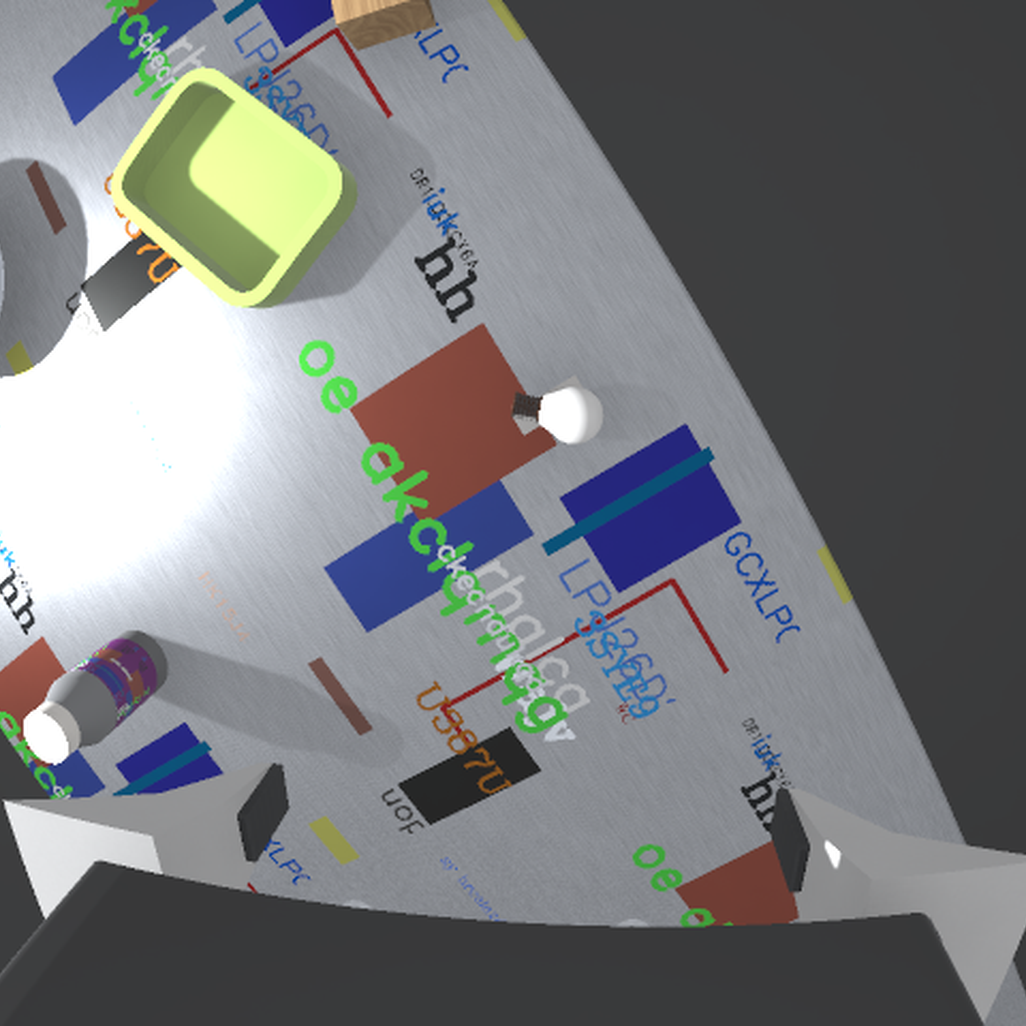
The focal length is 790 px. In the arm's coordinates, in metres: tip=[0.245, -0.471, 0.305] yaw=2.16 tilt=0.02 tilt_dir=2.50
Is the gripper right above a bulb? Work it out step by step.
Bulb: pixel (563, 413)
Going straight down, the gripper lands at: (561, 499)
Error right in the picture ≈ 0.001 m
Error up in the picture ≈ 0.048 m
Picture right, in the arm's axes = (cos(yaw), sin(yaw)) = (cos(2.16), sin(2.16)) = (-0.556, 0.831)
Picture up, in the arm's axes = (-sin(yaw), cos(yaw)) = (-0.831, -0.556)
Move = error right × picture right + error up × picture up = 0.001 × (-0.556, 0.831) + 0.048 × (-0.831, -0.556) = (-0.040, -0.026) m
Target = tip + move = (0.245, -0.471) + (-0.040, -0.026) = (0.205, -0.497) m
Length of the move = √((-0.040)² + (-0.026)²) = 0.048 m
Lined up (within 0.02 m)? 0.048 ≥ 0.02, so no
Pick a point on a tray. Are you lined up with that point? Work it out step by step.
Tray: pixel (231, 191)
Going straight down, the gripper lands at: (561, 499)
Error right in the picture ≈ -0.185 m
Error up in the picture ≈ 0.166 m
Picture right, in the arm's axes = (cos(yaw), sin(yaw)) = (cos(2.16), sin(2.16)) = (-0.556, 0.831)
Picture up, in the arm's axes = (-sin(yaw), cos(yaw)) = (-0.831, -0.556)
Move = error right × picture right + error up × picture up = -0.185 × (-0.556, 0.831) + 0.166 × (-0.831, -0.556) = (-0.035, -0.246) m
Target = tip + move = (0.245, -0.471) + (-0.035, -0.246) = (0.210, -0.717) m
Length of the move = √((-0.035)² + (-0.246)²) = 0.248 m
Lined up (within 0.02 m)? 0.248 ≥ 0.02, so no
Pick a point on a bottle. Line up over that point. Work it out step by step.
Bottle: pixel (97, 695)
Going straight down, the gripper lands at: (561, 499)
Error right in the picture ≈ -0.246 m
Error up in the picture ≈ -0.099 m
Picture right, in the arm's axes = (cos(yaw), sin(yaw)) = (cos(2.16), sin(2.16)) = (-0.556, 0.831)
Picture up, in the arm's axes = (-sin(yaw), cos(yaw)) = (-0.831, -0.556)
Move = error right × picture right + error up × picture up = -0.246 × (-0.556, 0.831) + (-0.099) × (-0.831, -0.556) = (0.219, -0.149) m
Target = tip + move = (0.245, -0.471) + (0.219, -0.149) = (0.464, -0.620) m
Length of the move = √(0.219² + (-0.149)²) = 0.265 m
Lined up before moving (within 0.02 m)? 0.265 ≥ 0.02, so no
